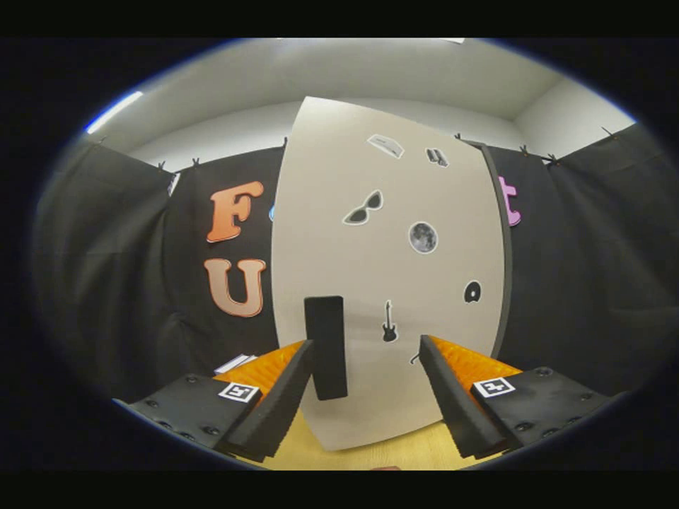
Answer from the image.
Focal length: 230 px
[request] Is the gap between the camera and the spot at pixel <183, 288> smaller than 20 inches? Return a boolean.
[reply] False
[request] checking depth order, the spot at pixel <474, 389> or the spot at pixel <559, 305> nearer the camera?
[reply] The spot at pixel <474, 389>
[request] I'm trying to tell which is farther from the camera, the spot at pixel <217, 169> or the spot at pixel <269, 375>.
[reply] The spot at pixel <217, 169>
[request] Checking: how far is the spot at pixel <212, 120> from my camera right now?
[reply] 61.3 inches
